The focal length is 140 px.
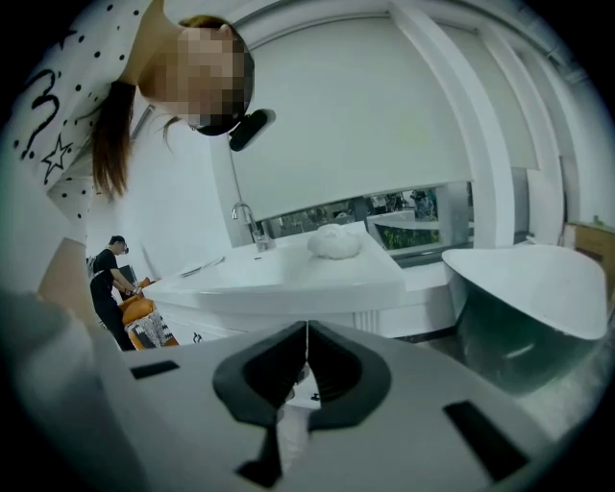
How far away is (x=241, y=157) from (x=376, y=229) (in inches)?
51.64

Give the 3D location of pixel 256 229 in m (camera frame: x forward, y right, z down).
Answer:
(0.692, -0.278, -0.095)

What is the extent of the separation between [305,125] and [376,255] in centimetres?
86.1

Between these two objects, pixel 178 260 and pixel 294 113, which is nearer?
pixel 294 113

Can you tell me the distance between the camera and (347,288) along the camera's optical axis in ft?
0.64

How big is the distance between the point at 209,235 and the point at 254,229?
1.397 ft

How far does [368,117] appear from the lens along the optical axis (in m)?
0.63

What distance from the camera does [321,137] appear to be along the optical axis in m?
0.71

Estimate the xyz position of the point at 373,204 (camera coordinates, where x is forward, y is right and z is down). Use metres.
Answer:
(1.242, 0.560, -0.403)

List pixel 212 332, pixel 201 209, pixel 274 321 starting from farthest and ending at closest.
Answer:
pixel 201 209 → pixel 212 332 → pixel 274 321

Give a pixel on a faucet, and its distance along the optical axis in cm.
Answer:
(260, 240), 70.0 cm

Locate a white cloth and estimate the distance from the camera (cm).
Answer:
(334,240), 39.7 cm

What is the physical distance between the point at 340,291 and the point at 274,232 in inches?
42.75

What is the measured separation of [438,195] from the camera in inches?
38.19

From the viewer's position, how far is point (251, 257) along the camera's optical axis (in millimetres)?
708

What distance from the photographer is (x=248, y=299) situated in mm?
239

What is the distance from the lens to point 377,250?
13.03 inches

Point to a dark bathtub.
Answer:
(524, 307)

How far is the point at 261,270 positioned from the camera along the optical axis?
590mm

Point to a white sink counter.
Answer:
(287, 280)
